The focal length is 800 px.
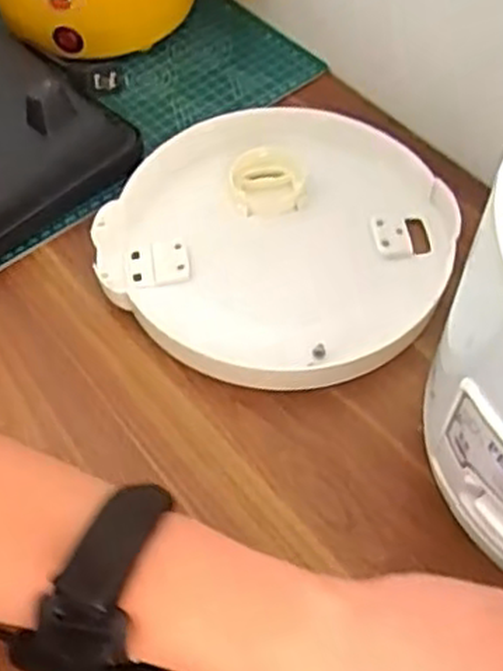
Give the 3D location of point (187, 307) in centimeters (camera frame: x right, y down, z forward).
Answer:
(-4.0, -1.6, 49.4)

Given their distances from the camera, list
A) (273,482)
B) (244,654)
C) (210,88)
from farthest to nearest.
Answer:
(210,88)
(273,482)
(244,654)

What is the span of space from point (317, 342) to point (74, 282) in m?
0.16

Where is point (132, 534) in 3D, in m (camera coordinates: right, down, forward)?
(-0.045, 0.076, 0.296)

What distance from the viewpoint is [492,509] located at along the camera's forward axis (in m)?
0.35

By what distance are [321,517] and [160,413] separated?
0.354 ft

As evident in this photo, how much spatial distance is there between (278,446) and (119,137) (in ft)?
0.81

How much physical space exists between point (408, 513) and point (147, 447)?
145mm

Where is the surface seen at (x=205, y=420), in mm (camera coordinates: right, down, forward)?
(-26, 49, 446)

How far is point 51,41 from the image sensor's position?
23.90 inches

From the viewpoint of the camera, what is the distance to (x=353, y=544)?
1.343 ft

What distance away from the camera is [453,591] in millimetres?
314

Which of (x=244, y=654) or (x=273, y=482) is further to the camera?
(x=273, y=482)

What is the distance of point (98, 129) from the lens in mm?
543

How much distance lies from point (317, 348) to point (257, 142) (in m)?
0.16

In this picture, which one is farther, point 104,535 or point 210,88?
point 210,88

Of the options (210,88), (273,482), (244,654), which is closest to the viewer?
(244,654)

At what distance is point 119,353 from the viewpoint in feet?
1.57

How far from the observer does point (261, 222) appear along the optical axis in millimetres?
532

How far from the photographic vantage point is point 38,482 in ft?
1.00

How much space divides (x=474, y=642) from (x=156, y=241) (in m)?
0.32

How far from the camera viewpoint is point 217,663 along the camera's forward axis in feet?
0.96
